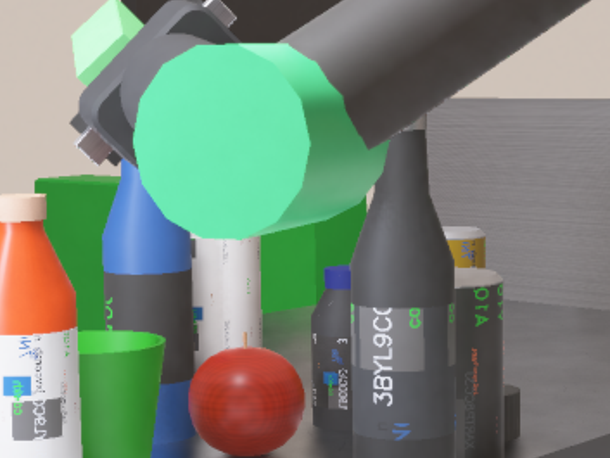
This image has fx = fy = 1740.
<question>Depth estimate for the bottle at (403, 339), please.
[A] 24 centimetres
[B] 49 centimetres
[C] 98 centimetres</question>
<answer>C</answer>
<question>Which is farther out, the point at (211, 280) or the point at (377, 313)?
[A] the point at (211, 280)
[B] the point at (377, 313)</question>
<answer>A</answer>
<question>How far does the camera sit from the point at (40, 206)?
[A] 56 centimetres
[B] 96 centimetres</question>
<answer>B</answer>
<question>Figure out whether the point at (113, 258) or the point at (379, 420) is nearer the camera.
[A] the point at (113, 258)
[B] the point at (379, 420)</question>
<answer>B</answer>
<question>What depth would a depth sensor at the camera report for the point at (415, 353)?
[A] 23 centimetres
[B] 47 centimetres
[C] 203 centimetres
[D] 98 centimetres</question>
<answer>D</answer>
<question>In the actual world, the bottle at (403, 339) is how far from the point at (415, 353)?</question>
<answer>1 centimetre</answer>
